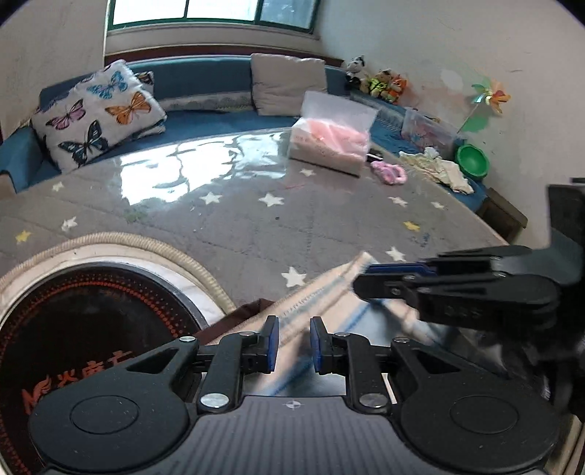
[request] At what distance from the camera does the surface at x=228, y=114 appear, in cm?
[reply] 152.6 centimeters
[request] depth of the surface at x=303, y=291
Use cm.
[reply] 18.3 centimeters
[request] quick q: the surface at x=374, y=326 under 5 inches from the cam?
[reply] No
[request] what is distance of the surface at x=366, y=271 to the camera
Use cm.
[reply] 20.8 centimeters
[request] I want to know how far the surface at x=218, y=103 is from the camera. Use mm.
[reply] 1529 millimeters
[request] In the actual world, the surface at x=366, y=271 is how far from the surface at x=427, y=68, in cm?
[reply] 214.4 centimeters
